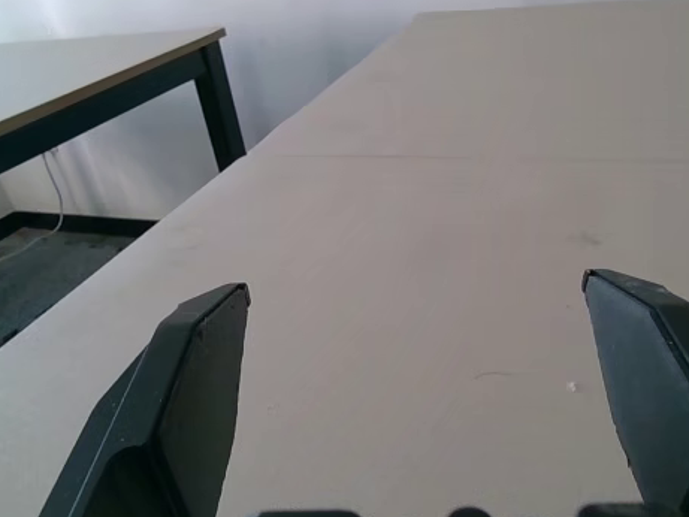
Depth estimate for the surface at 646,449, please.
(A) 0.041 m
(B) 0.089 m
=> (B) 0.089 m
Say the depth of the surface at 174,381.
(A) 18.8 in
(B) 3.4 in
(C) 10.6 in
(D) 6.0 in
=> (B) 3.4 in
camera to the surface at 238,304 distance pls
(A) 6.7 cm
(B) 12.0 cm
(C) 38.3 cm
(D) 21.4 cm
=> (B) 12.0 cm
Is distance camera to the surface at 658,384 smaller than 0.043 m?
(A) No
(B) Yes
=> (A) No
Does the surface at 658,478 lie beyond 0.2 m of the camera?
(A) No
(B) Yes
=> (A) No
